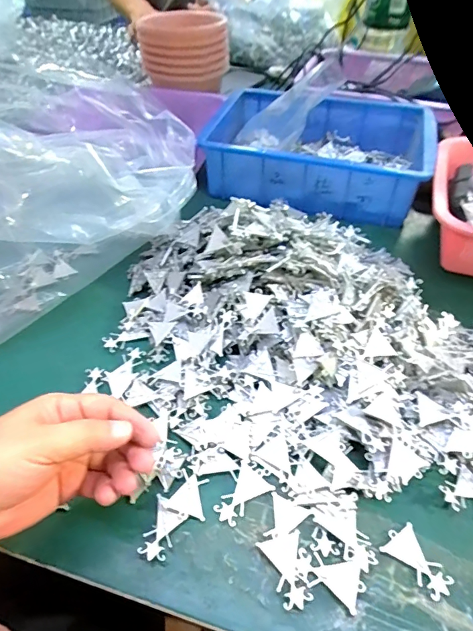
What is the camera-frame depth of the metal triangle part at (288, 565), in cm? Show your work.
Edges: (277, 535), (302, 610)
Physical size across the line of sight ≈ 5.2 cm
Apparent size = √((302 - 277)² + (610 - 535)²) = 79 px
Focal length ≈ 420 px
Distance from the camera = focal length × physical size / apparent size = 420 × 5.2 / 79 = 27.6 cm
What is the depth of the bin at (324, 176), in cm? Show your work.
Edges: (198, 145), (434, 167)
Physical size across the line of sight ≈ 34.3 cm
Apparent size = √((434 - 198)² + (167 - 145)²) = 237 px
Distance from the camera = focal length × physical size / apparent size = 420 × 34.3 / 237 = 60.8 cm
